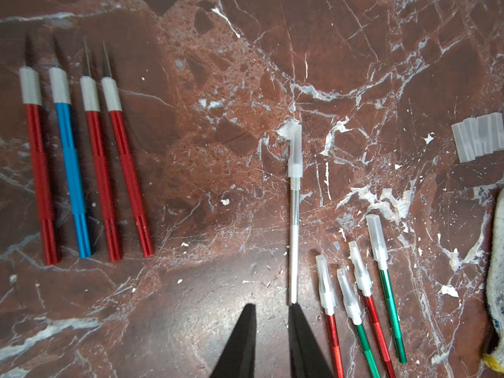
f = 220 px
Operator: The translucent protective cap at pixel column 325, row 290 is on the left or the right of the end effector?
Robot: The translucent protective cap at pixel column 325, row 290? right.
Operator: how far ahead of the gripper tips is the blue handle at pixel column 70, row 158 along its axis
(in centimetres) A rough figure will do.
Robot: 7 cm or so.
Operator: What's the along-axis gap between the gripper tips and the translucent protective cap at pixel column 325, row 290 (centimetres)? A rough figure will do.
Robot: About 7 cm along the axis.
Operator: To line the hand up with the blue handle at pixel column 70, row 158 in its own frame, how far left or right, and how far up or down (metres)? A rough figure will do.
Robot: Move 0.13 m left and 0.04 m up.
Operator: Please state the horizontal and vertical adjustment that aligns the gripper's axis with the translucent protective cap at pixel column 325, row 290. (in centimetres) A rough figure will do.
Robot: You'd move 5 cm right and 6 cm down.
